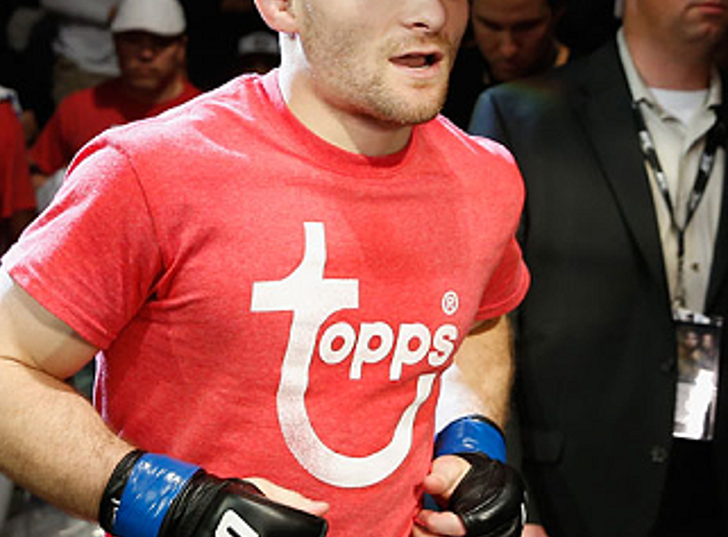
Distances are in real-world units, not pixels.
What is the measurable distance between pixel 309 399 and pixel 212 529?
0.25 metres

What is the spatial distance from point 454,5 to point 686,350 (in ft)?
3.68

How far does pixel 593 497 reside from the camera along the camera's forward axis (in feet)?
9.00

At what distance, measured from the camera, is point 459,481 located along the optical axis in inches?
76.6

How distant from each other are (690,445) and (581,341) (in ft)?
1.02

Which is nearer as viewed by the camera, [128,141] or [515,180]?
[128,141]

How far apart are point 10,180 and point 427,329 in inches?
107

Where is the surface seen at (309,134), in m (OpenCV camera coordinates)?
(-0.06, -0.16, 1.86)

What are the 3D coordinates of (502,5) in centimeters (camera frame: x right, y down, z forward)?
(36, -68, 396)

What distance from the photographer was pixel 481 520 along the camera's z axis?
1.89 metres

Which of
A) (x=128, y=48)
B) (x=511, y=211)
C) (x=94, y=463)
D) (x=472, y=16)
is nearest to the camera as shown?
(x=94, y=463)

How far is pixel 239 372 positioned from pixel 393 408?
0.22m

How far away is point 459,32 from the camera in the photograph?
6.18 ft

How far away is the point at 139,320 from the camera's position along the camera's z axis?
184cm

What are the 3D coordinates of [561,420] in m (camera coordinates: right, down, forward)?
(0.36, 0.27, 2.76)

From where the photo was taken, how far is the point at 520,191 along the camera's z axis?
2109mm

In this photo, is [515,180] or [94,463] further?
[515,180]

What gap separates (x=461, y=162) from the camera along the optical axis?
2.02m

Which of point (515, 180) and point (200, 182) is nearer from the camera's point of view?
point (200, 182)

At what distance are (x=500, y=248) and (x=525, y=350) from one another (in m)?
0.74

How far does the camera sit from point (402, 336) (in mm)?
1887

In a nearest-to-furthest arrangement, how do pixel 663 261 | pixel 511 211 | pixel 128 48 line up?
1. pixel 511 211
2. pixel 663 261
3. pixel 128 48

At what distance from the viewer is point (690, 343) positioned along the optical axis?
9.15 ft
